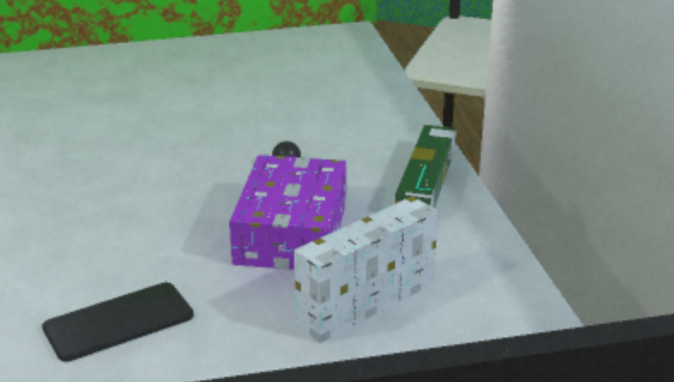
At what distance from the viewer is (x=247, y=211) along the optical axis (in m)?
1.175

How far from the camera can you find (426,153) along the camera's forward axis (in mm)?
1344

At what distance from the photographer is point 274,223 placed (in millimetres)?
1153

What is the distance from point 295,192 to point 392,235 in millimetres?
180

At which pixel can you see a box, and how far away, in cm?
[286, 209], 117.8 cm

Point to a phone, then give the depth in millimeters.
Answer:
(117, 321), 1083 millimeters

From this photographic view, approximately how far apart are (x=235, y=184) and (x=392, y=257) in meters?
0.334

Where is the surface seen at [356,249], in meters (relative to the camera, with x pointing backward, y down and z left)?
(-1.044, 0.059, -0.020)

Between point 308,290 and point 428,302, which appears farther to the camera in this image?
point 428,302

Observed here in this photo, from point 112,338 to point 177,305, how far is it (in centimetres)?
8.2

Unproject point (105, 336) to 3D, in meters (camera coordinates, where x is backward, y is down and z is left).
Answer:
(-1.061, 0.151, 0.240)

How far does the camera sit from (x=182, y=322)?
3.581 ft

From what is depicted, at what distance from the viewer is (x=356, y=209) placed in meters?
1.294

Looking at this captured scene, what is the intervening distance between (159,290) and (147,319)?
5.3cm

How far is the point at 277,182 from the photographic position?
123.2 centimetres

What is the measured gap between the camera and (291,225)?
1.150 meters

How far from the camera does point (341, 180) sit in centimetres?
123.7
